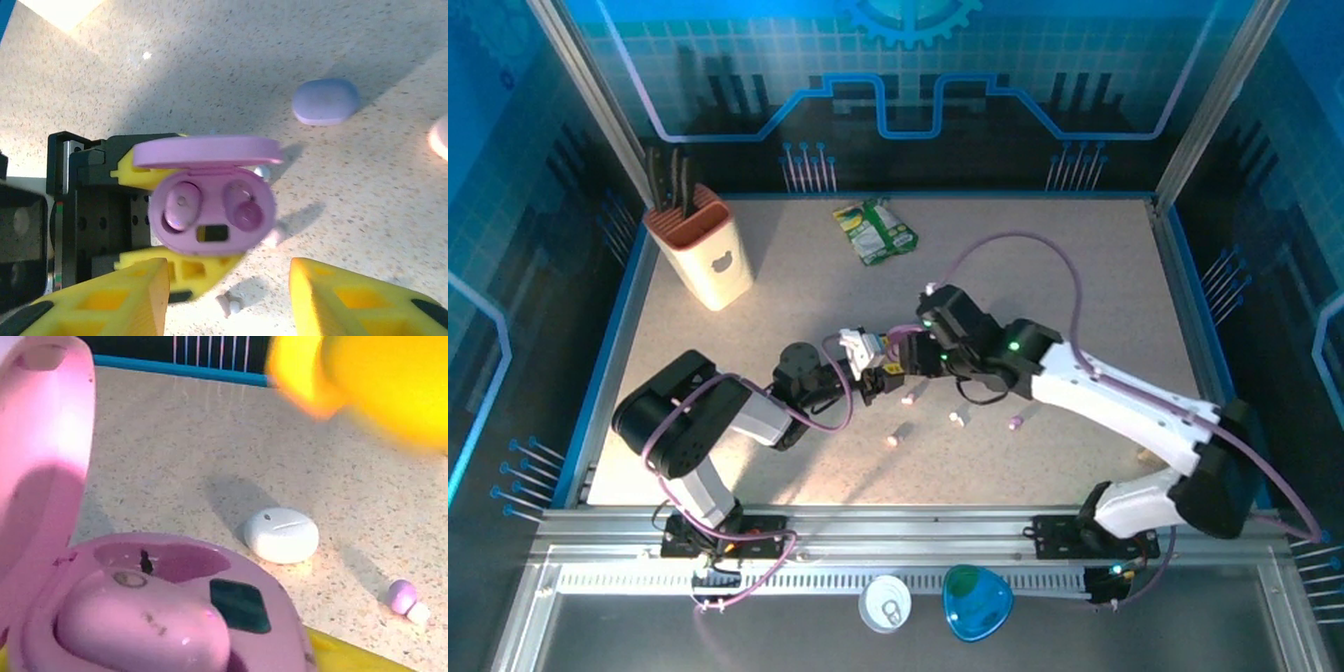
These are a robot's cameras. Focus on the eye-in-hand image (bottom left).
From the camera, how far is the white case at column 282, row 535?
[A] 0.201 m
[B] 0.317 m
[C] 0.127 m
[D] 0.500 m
B
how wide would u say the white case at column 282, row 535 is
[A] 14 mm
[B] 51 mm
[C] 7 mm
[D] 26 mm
B
